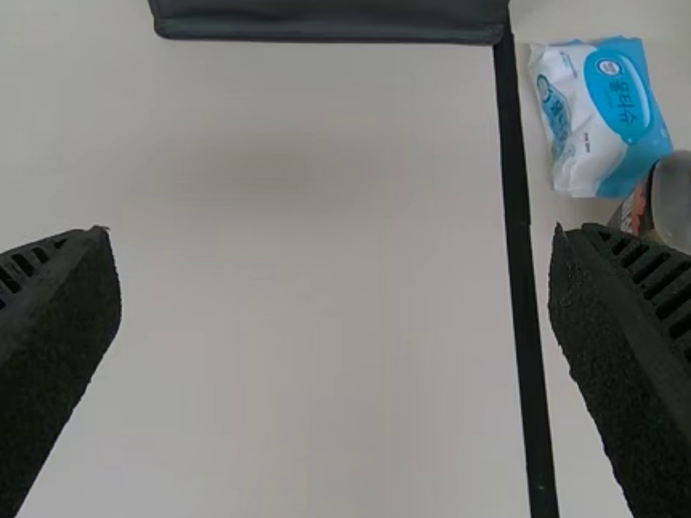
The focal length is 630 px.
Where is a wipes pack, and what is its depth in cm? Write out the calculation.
Pixel: (605, 124)
Edges: (545, 127), (656, 105)
Span in the image = √((656 − 545)² + (127 − 105)²) = 113 px
Physical span ≈ 8.2 cm
Depth = focal length × physical span ÷ span in the image = 630 × 8.2 ÷ 113 = 45.7 cm
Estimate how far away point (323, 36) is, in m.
0.532
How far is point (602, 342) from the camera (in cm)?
9.0
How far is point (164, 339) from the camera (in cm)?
42.8
